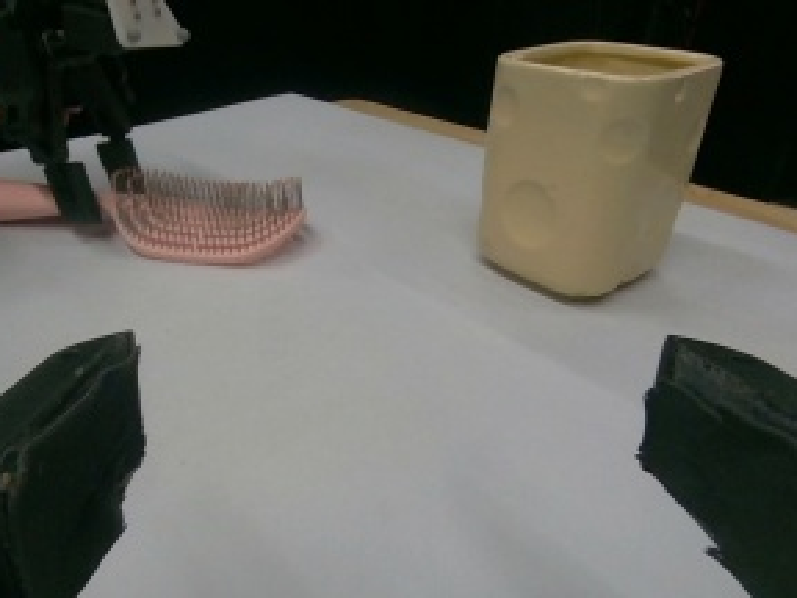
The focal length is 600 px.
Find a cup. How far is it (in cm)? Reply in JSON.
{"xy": [590, 167], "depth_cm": 26.5}
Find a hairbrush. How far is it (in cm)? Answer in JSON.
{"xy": [203, 220], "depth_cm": 36.7}
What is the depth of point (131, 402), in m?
0.088
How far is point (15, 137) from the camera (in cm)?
33.1
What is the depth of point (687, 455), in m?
0.084
